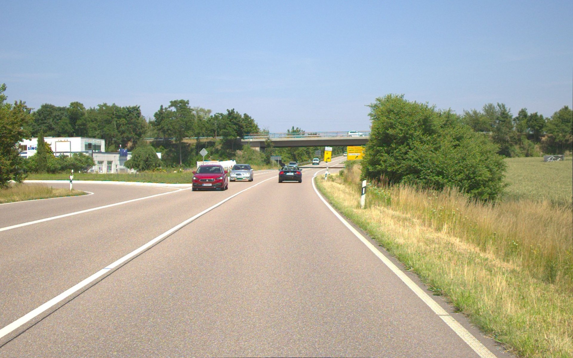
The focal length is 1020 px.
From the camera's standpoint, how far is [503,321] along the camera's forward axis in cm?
945

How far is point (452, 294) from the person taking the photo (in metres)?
11.5

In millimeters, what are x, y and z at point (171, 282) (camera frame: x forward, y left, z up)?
(12863, 1425, -1342)

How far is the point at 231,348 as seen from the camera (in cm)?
839

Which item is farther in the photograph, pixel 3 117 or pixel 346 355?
pixel 3 117

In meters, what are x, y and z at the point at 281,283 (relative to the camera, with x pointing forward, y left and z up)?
(12.75, 0.04, -1.34)

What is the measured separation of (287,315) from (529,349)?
3022mm

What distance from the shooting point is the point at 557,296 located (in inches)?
475

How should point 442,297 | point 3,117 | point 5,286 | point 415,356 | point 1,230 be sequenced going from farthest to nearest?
1. point 3,117
2. point 1,230
3. point 5,286
4. point 442,297
5. point 415,356

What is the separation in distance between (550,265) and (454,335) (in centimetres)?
755

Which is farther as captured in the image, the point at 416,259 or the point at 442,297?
the point at 416,259

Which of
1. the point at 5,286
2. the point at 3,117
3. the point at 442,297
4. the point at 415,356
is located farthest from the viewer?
the point at 3,117

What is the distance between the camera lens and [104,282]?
42.0 feet

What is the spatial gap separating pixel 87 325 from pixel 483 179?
44.4m

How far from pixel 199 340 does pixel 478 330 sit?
258 cm

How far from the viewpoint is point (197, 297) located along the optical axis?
37.4 feet

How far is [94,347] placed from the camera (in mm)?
8340

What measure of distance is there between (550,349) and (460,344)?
100 cm

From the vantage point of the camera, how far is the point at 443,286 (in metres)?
12.1

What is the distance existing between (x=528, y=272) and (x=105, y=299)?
299 inches

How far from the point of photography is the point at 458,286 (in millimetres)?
11702

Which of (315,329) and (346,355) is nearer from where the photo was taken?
(346,355)

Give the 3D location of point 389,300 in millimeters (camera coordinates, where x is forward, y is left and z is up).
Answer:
(11326, -1163, -1379)
